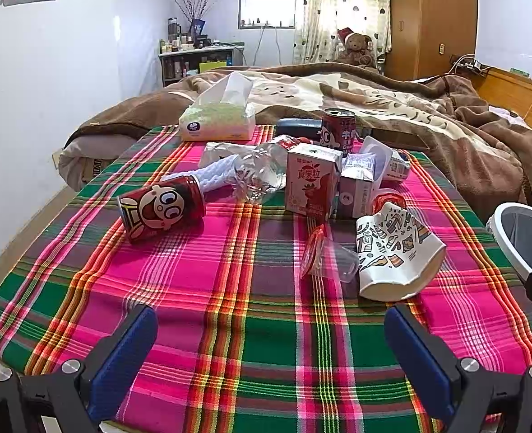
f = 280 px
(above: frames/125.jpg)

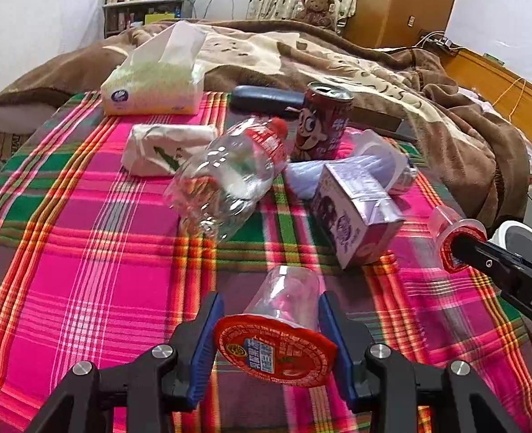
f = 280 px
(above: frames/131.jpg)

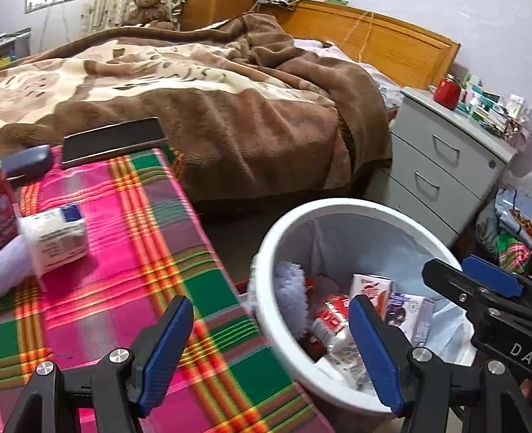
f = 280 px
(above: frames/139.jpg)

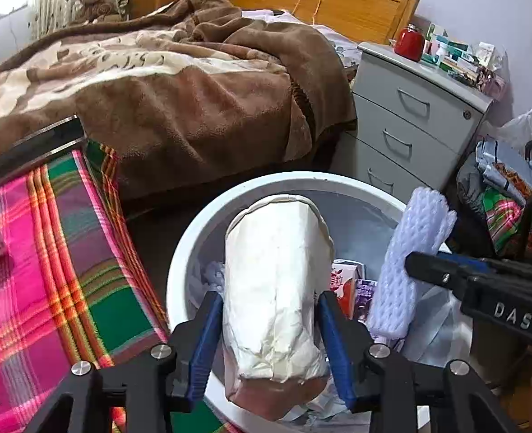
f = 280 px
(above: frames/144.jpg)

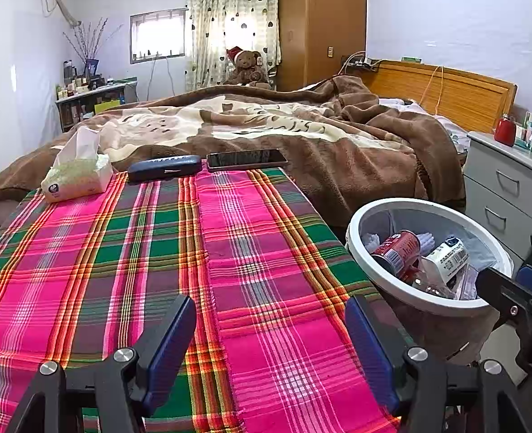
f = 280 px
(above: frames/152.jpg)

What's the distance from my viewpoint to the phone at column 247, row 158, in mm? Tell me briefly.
548 millimetres or so.
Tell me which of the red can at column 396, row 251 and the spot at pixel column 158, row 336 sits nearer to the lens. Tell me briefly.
Closer: the spot at pixel column 158, row 336
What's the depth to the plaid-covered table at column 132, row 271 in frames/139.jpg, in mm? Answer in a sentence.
I'd say 209 millimetres.
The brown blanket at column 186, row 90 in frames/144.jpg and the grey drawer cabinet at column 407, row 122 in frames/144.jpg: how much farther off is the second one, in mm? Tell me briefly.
Just about 115 millimetres.
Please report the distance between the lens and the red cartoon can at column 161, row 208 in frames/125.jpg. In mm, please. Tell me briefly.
Close to 253 millimetres.
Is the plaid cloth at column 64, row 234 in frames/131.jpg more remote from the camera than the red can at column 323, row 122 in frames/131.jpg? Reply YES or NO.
NO
